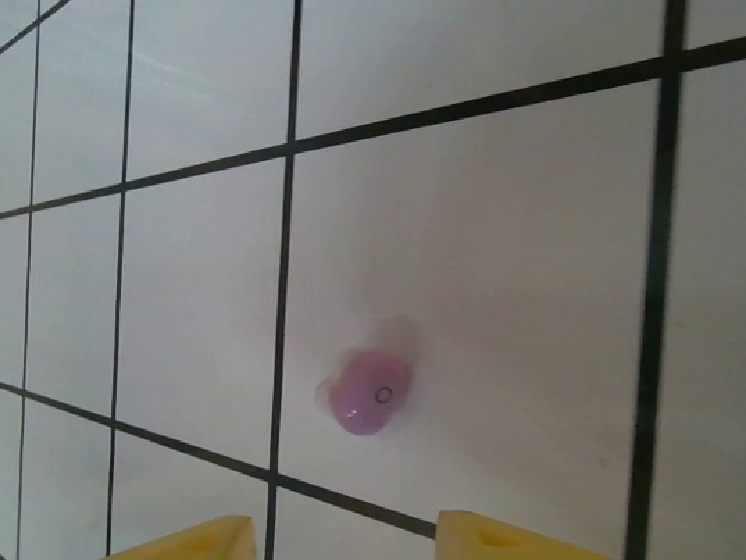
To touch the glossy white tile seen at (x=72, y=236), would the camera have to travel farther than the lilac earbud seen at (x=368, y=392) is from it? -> Yes
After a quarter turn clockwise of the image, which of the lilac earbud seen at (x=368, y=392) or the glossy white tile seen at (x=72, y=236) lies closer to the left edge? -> The lilac earbud
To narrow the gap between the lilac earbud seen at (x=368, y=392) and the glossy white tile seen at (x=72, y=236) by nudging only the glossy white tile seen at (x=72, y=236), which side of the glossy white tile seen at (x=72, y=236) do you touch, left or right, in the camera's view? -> Left
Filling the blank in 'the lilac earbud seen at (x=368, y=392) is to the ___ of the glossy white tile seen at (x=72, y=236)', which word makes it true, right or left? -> Right
